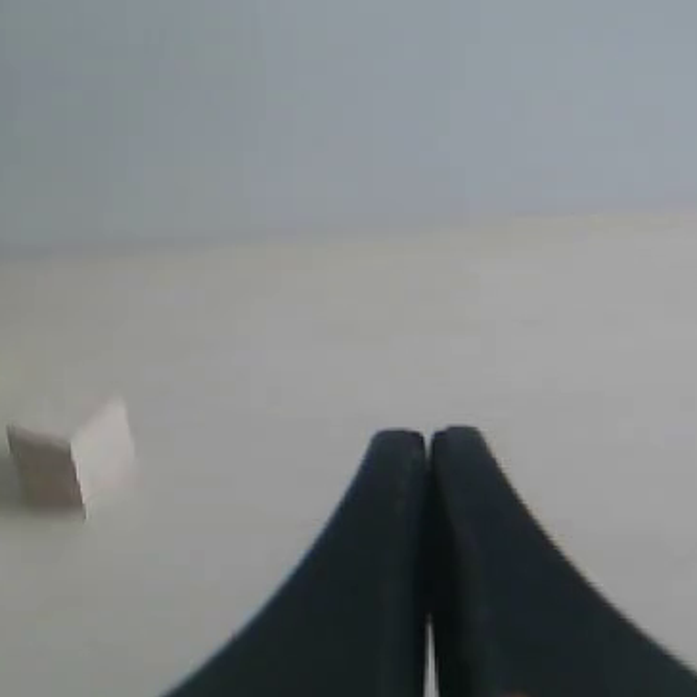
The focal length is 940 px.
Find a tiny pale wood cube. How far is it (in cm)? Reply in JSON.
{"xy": [71, 447], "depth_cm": 43.7}
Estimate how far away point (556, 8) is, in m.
0.649
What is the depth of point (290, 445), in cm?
48.7
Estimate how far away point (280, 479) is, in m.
0.463
